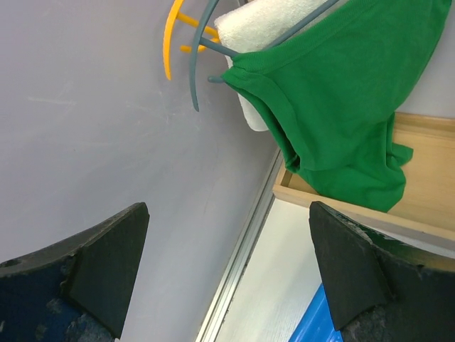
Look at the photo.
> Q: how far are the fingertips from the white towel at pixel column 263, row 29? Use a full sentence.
From the end effector fingertips to the white towel at pixel column 263, row 29 it is 20.2 centimetres.
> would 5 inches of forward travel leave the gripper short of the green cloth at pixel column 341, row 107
yes
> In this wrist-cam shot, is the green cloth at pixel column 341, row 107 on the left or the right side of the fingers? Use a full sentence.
Relative to the gripper, the green cloth at pixel column 341, row 107 is on the right.
